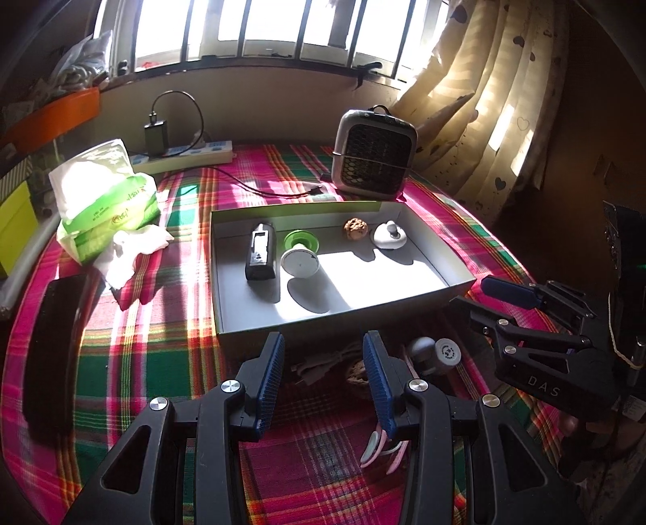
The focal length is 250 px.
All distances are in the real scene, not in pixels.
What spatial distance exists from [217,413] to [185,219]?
0.887ft

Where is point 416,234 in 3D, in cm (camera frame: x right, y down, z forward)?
(11.8, -5.2, 29.5)

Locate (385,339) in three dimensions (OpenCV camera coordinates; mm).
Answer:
(53, 54, 199)

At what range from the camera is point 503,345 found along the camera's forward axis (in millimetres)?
110

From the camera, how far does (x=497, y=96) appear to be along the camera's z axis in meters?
0.465

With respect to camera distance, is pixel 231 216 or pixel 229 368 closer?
pixel 229 368

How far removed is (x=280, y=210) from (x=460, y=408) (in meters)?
0.240

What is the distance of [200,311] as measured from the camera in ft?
0.611

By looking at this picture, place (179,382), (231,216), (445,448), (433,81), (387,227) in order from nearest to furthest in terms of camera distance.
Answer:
(445,448) → (179,382) → (231,216) → (387,227) → (433,81)

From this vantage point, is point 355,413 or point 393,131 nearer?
point 355,413

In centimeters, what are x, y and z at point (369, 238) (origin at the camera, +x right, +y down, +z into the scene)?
(5.6, -4.4, 29.2)

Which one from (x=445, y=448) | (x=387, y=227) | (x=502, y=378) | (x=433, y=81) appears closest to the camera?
(x=445, y=448)

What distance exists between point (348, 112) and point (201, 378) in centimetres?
36.0

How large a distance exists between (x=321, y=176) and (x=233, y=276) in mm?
260

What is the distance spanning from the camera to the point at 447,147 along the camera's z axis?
573 mm

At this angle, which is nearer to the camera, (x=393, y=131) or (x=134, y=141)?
(x=393, y=131)

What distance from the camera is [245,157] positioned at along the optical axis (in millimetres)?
435

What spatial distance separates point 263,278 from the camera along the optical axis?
217 millimetres

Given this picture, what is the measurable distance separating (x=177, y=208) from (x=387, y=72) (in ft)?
2.103

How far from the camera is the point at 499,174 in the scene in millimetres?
686

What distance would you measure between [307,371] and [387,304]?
2.94 inches

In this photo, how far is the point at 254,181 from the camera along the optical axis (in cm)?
35.6

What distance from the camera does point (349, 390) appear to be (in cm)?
16.4
